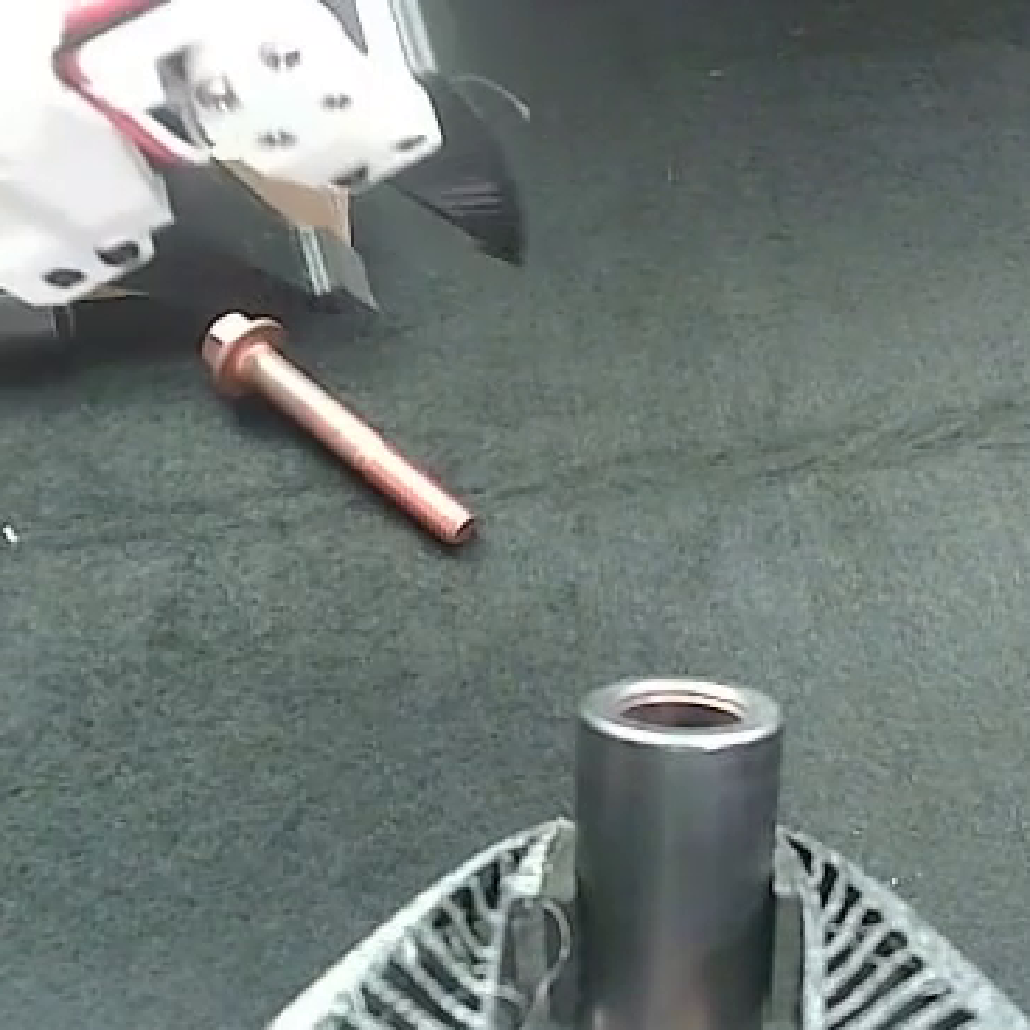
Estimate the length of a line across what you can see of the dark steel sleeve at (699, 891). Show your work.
Physical span ≈ 1.8 cm
Endpoints: (577, 886), (770, 895)
Apparent span = √((770 - 577)² + (895 - 886)²) = 193 px
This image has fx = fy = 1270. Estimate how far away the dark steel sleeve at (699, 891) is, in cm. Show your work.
Depth = focal length × physical span / apparent span = 1270 × 1.8 / 193 = 11.8 cm
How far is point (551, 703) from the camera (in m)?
0.278
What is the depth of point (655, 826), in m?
0.111
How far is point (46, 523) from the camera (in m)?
0.294
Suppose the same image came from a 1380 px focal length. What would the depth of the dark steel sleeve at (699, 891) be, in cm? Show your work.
Depth = focal length × physical span / apparent span = 1380 × 1.8 / 193 = 12.9 cm
